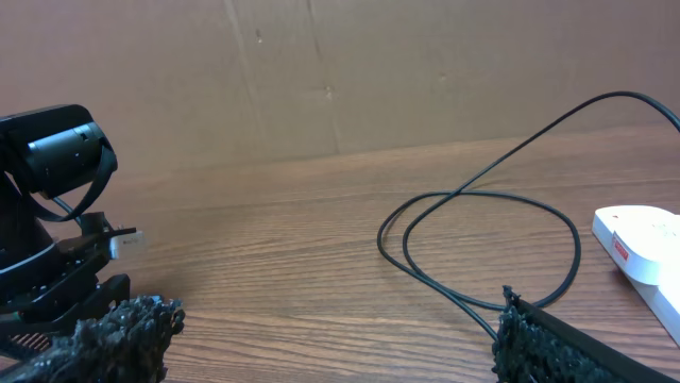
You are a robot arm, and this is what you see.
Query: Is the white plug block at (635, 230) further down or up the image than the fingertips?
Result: The white plug block at (635, 230) is further up in the image.
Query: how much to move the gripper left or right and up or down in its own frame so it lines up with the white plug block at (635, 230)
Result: Go 24.5 centimeters right and 7.6 centimeters down.
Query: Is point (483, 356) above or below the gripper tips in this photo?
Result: In the photo, point (483, 356) is below the gripper tips.
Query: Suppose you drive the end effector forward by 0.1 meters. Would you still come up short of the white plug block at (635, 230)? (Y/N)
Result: Y
